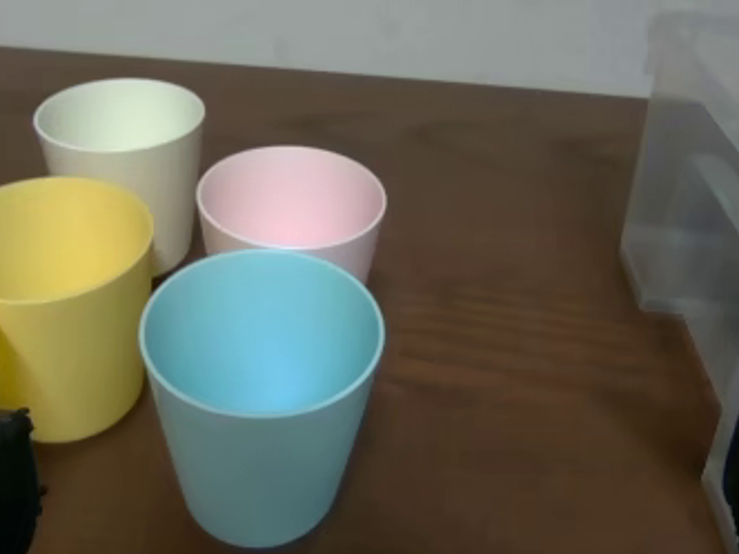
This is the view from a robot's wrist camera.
Quick question: the yellow cup located at x=38, y=250 or the blue cup located at x=261, y=323, which is closer to the gripper's fingertips?
1. the blue cup
2. the yellow cup
1

If the pink cup located at x=286, y=196 were picked up and set down at the yellow cup located at x=38, y=250, which way would it have moved across the image: left or right?
1. right
2. left
2

Looking at this image, if the gripper moves 10 centimetres forward, will the fingertips stop short of the pink cup located at x=286, y=196?
1. Yes
2. No
1

With the pink cup located at x=286, y=196 as the fixed target, is the blue cup located at x=261, y=323 moved down or up in the image?
1. down
2. up
2

